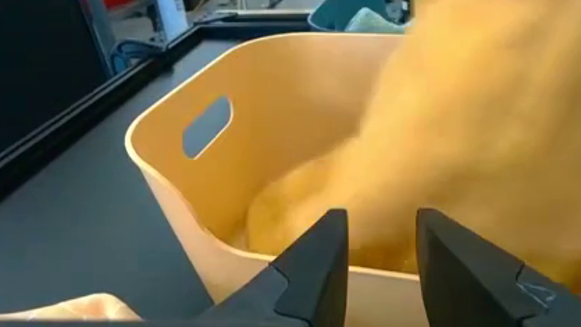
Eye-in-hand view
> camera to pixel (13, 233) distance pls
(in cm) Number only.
37
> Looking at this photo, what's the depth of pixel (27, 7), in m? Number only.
1.60
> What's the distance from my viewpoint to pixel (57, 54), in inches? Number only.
67
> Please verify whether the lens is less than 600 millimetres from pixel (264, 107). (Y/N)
Y
